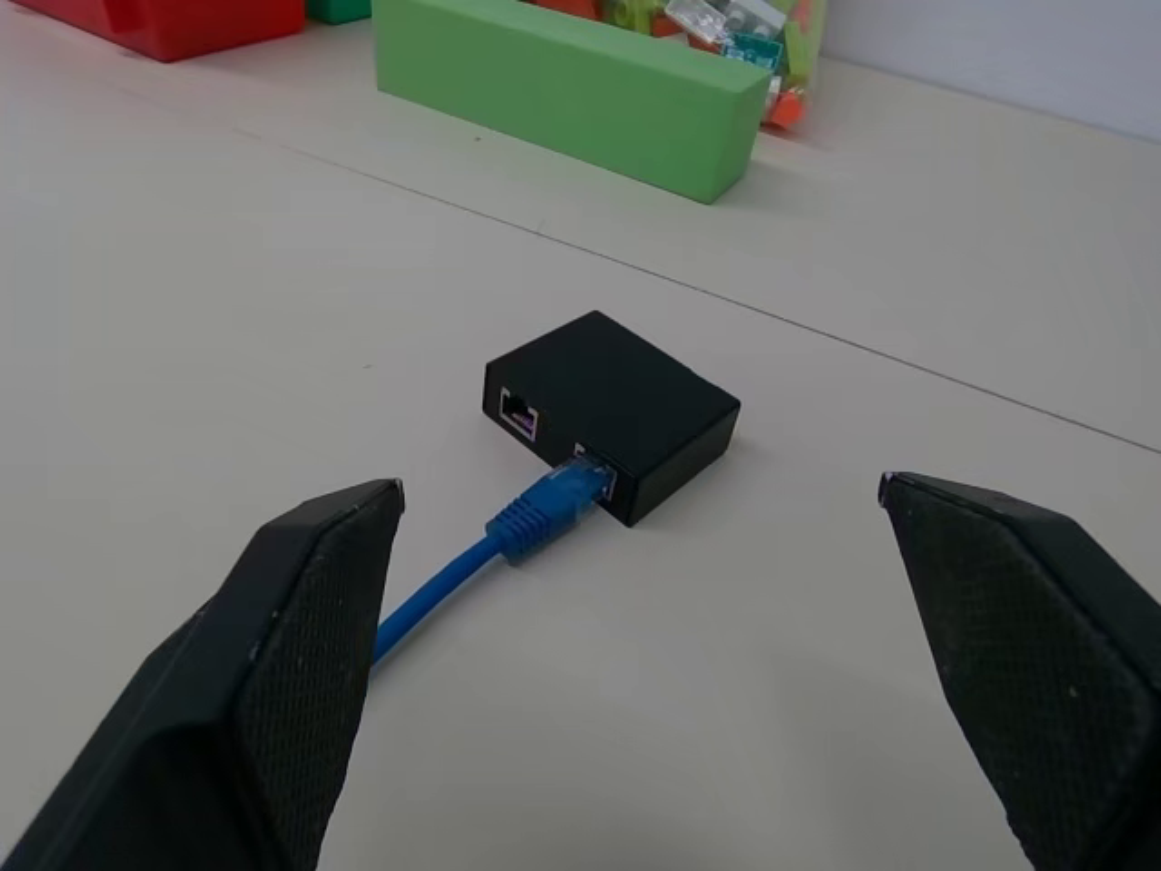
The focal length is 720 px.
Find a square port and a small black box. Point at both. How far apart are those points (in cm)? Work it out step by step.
Square port: pixel (517, 416), depth ≈ 18.9 cm
Small black box: pixel (586, 389), depth ≈ 18.8 cm
Difference across the image ≈ 1.9 cm
Depth difference = 18.9 − 18.8 = 0.1 cm
Straight-line distance = √(difference across the image² + depth difference²) = √(1.9² + 0.1²) = 1.9 cm
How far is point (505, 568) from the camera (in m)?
0.163
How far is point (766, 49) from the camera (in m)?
0.368
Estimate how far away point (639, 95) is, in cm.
30.5
